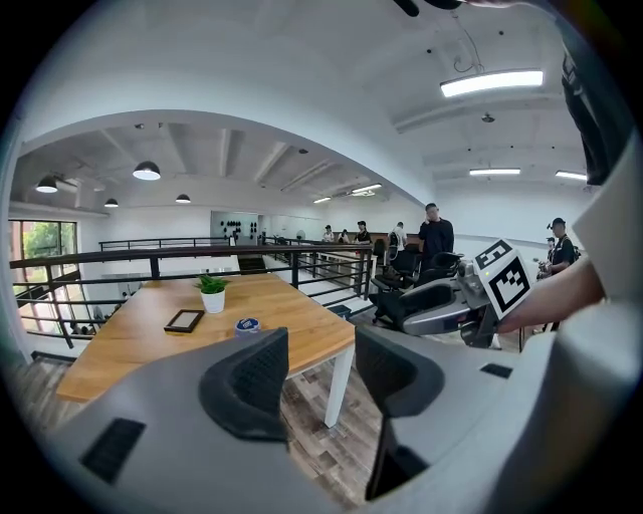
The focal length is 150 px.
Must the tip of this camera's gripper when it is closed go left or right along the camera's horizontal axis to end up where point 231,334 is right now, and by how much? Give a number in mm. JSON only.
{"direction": "left", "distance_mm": 323}

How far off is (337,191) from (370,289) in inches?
176.90

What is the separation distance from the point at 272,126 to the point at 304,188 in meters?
5.008

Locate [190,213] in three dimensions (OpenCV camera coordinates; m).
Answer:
(-4.748, -1.512, 4.331)

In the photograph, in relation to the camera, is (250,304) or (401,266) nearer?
(250,304)

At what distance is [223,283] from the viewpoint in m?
0.590

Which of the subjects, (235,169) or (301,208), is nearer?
(235,169)

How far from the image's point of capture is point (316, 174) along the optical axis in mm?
4863

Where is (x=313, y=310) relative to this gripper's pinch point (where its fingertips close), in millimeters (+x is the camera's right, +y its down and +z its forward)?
(-49, 207, 577)

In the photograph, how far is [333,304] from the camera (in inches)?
77.69

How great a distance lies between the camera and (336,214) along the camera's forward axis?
19.670 ft

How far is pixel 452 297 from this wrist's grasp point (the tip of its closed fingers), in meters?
0.200

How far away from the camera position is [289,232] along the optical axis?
5783 millimetres

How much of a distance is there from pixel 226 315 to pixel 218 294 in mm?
95

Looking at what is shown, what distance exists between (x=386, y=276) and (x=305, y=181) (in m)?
4.703

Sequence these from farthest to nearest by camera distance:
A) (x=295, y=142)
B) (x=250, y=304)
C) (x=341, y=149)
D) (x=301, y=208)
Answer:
(x=301, y=208) → (x=341, y=149) → (x=295, y=142) → (x=250, y=304)

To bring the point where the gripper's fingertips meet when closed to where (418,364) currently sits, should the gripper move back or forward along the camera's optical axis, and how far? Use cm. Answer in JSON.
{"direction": "back", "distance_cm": 6.3}

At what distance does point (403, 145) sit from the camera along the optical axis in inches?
104.86

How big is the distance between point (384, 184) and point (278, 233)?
4.291m

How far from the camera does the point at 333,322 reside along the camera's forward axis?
1.944 ft

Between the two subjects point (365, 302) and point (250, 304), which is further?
point (365, 302)

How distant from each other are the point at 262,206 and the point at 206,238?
2509mm

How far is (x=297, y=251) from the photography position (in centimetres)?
153.6

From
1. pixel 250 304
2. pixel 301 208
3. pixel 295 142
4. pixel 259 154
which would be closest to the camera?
pixel 250 304

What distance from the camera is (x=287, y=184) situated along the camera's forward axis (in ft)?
18.456

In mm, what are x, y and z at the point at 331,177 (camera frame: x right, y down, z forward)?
(297, -2804, 5074)

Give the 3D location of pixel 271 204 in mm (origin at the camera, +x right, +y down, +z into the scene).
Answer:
(-2071, -2082, 5828)
